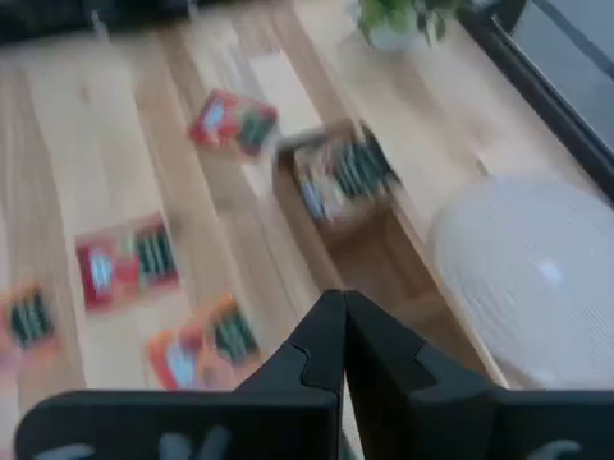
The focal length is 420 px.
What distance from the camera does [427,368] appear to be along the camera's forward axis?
0.065m

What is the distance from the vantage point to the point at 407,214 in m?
0.383

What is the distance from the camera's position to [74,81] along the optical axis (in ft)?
1.445

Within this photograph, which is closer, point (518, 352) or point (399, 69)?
point (518, 352)

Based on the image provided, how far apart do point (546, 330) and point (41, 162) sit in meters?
0.469

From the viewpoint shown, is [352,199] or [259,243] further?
[259,243]

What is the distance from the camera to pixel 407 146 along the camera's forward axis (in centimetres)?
42.0

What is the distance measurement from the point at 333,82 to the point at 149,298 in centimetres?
29.6

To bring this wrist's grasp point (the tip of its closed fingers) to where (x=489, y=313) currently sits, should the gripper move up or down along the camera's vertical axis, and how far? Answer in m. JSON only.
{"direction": "down", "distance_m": 0.048}

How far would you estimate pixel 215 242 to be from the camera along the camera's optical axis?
36.0 centimetres

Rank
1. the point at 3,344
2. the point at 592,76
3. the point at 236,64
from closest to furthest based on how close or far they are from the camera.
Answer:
the point at 3,344, the point at 236,64, the point at 592,76

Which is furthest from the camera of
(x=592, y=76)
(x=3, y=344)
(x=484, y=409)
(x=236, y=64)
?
(x=592, y=76)

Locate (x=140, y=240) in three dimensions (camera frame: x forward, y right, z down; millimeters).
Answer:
(353, -143, 9)

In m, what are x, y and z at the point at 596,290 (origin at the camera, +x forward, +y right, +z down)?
(0.347, 0.242, 0.051)

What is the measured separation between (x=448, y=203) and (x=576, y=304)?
133 mm

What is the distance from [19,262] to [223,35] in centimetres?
32.7

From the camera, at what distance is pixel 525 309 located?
1.101 feet

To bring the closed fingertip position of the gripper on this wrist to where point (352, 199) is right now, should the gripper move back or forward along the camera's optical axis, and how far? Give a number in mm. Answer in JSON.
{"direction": "forward", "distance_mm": 206}

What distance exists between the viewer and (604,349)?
1.059 feet

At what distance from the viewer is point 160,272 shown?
34.1 cm

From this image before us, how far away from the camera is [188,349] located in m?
0.312

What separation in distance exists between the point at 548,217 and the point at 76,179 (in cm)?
43.6

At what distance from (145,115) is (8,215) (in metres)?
0.156

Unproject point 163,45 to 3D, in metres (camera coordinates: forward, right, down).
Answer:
(0.473, -0.165, -0.212)

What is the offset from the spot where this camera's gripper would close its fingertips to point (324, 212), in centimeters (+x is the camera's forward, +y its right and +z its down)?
(21.5, 0.5, -3.3)

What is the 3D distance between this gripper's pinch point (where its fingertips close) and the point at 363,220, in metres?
0.221

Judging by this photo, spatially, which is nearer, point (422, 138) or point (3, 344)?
point (3, 344)
